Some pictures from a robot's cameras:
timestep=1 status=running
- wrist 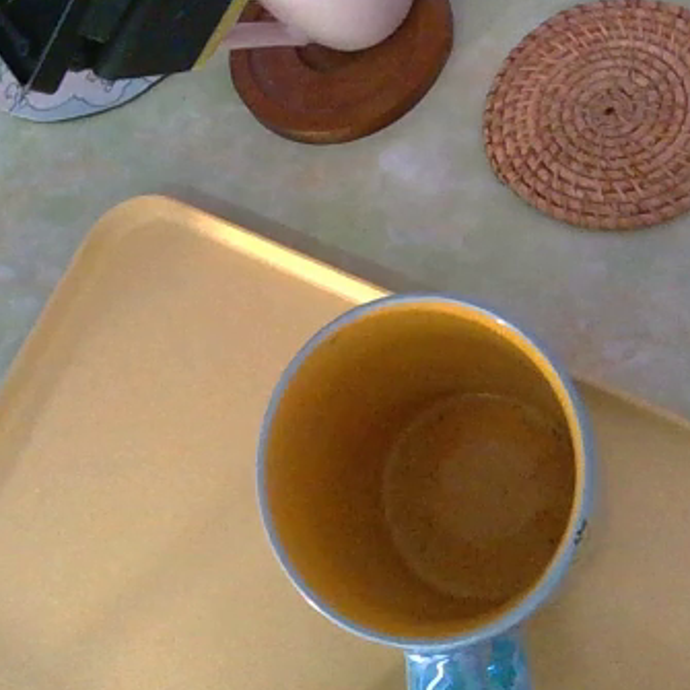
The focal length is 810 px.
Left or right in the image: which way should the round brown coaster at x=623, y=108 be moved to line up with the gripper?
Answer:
left
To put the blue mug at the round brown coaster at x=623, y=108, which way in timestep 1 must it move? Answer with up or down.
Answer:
up
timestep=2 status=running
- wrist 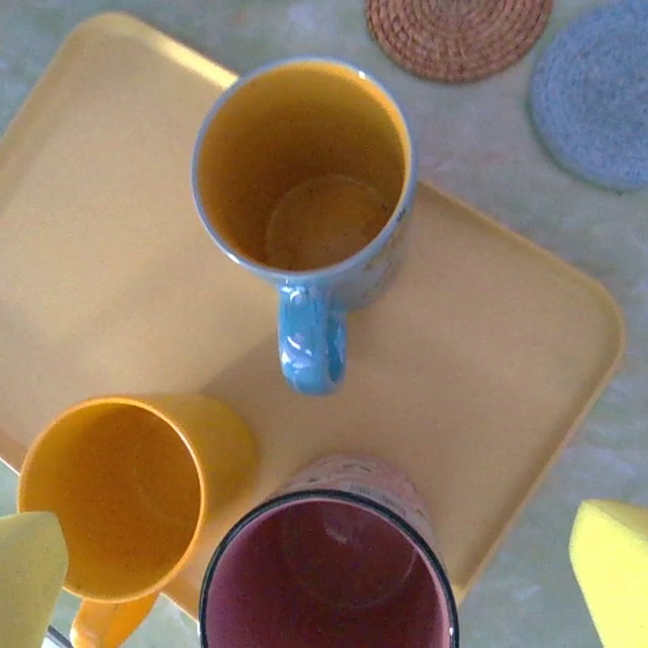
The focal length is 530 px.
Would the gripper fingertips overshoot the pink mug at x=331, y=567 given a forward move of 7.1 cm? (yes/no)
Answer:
no
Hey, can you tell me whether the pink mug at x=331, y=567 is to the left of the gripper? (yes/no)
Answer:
no
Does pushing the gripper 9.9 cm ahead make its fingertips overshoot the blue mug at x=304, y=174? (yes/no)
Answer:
no
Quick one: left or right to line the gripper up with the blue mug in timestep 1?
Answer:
right
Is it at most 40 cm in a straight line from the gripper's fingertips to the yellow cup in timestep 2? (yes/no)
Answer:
yes
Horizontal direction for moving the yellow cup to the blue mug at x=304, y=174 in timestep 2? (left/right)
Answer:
right
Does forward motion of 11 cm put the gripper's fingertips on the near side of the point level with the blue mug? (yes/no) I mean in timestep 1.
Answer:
yes
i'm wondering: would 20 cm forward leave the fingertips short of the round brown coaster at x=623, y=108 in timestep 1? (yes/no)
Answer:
yes
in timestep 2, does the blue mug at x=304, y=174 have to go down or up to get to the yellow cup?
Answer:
down
